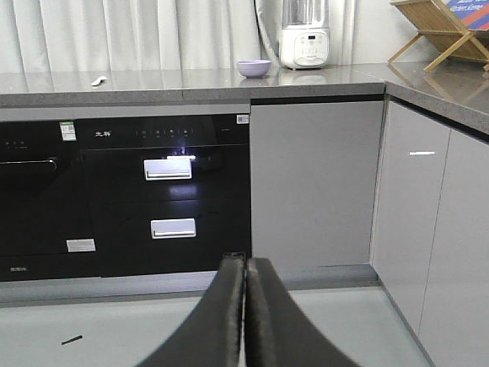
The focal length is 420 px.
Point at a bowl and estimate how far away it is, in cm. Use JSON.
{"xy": [255, 67], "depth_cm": 153.2}
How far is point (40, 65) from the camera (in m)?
1.929
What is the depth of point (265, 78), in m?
1.582
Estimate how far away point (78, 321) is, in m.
1.564
